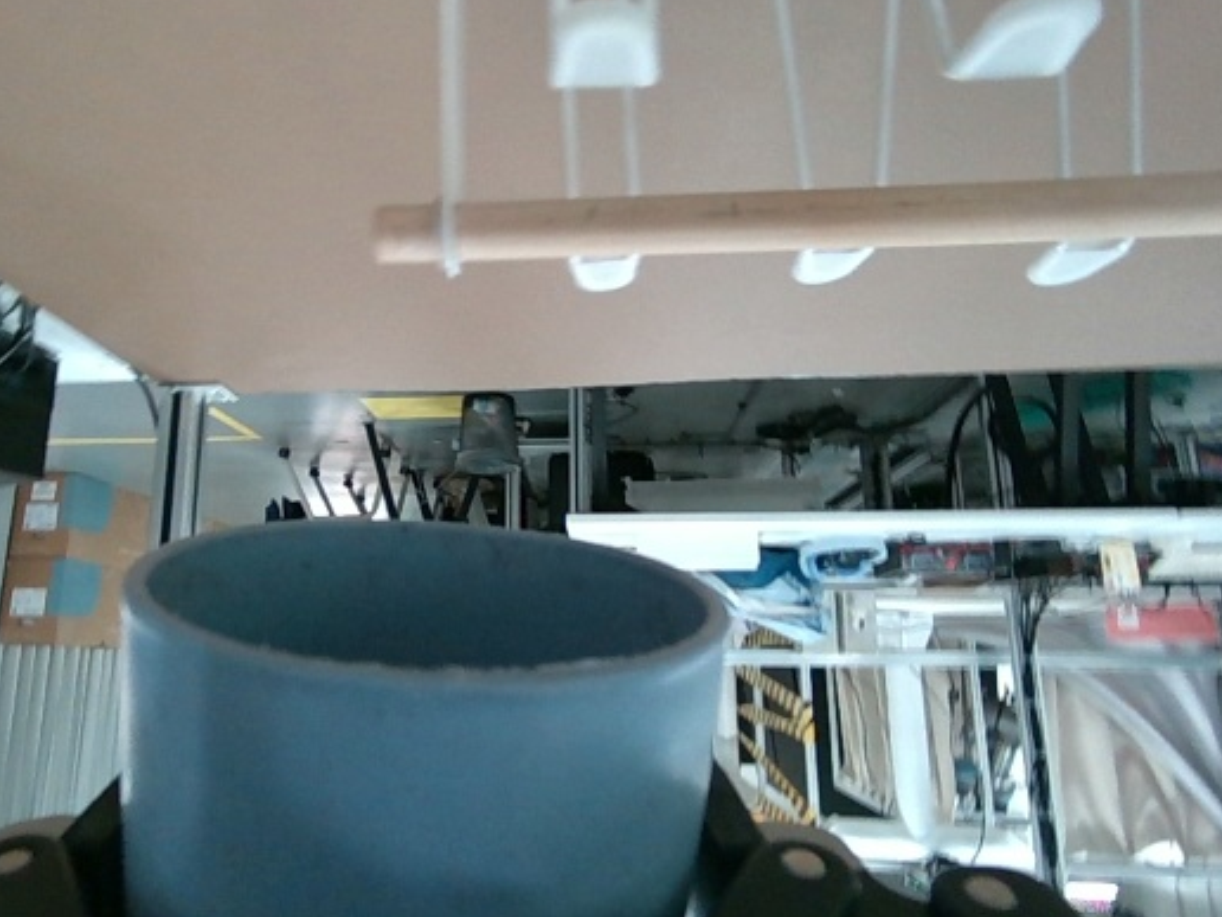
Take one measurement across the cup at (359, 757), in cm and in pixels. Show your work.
True size ≈ 6.4 cm
Opposite edges: (124, 757), (709, 757)
Size in the image = 709 − 124 = 585 px
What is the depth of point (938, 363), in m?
0.838
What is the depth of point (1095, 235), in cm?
20.6
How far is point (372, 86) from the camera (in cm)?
44.6
